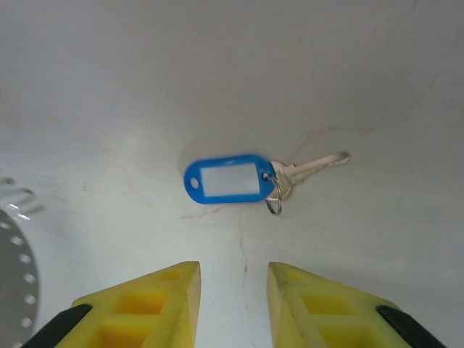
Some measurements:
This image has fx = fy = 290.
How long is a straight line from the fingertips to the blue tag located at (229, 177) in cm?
5.5
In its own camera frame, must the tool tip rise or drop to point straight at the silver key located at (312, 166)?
up
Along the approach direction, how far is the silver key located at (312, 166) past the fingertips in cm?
4.1
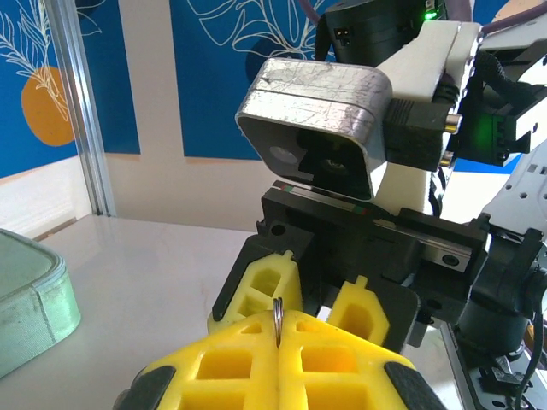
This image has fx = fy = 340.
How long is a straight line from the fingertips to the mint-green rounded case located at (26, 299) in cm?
38.2
